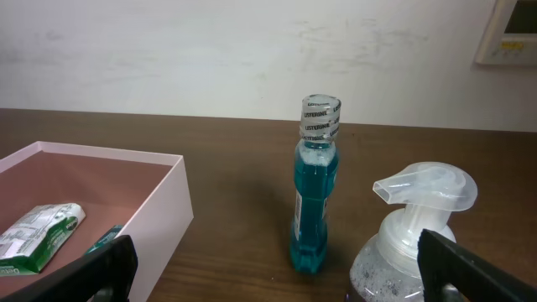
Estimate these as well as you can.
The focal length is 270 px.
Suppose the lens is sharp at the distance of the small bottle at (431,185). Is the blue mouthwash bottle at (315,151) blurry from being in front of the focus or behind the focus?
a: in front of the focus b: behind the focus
b
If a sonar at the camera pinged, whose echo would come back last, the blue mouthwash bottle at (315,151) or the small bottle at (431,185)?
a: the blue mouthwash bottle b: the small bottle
a
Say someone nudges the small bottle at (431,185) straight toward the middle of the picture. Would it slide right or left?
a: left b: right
a
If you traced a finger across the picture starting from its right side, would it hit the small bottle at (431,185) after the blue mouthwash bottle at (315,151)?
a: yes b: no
b
